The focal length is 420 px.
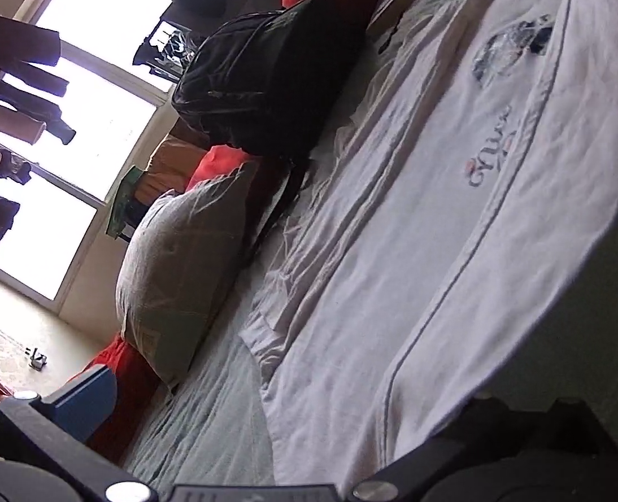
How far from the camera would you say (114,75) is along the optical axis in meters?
2.332

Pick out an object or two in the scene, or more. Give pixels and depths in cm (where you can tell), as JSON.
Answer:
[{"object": "white T-shirt", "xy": [454, 230], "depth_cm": 24.2}, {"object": "green bed", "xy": [201, 431]}]

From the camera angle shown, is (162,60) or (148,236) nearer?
(148,236)

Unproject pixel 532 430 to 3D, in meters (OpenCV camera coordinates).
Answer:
(0.053, 0.040, 0.081)

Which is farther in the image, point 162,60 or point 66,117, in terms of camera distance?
point 66,117

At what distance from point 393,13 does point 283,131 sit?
32.1 centimetres

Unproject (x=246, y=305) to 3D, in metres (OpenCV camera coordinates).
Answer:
(-0.090, 0.079, 0.598)

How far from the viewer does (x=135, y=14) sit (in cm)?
228.6

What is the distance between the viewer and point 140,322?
0.778 m

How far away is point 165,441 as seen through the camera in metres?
0.573

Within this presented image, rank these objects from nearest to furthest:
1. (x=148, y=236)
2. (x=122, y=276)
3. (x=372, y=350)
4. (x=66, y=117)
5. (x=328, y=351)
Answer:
(x=372, y=350), (x=328, y=351), (x=148, y=236), (x=122, y=276), (x=66, y=117)

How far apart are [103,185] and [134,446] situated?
2091mm

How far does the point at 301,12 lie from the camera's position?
66.8cm

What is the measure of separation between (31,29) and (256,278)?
1455 mm

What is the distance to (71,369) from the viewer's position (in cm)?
205.0

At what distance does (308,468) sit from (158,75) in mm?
2406

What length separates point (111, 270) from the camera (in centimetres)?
247.5

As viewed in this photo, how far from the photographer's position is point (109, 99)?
2367mm
